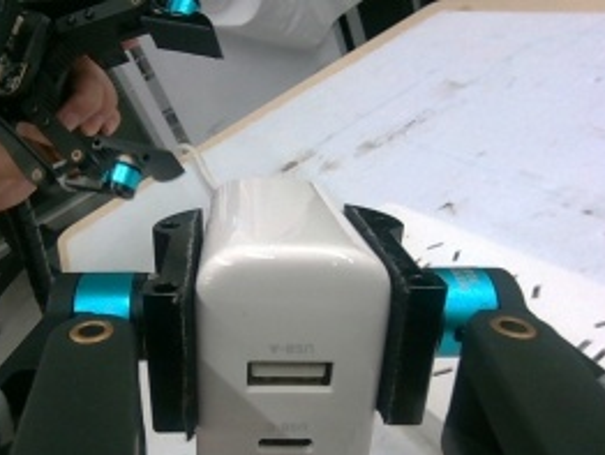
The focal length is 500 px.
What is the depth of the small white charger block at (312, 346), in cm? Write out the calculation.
Real size ≈ 3.2 cm
Edge pixels: (197, 346), (382, 346)
Size in pixels = 382 − 197 = 185 px
Distance from the camera = focal length × real size ÷ size in pixels = 500 × 3.2 ÷ 185 = 8.6 cm
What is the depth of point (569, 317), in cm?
19.0
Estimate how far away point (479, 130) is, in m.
0.363
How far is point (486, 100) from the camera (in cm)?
38.9
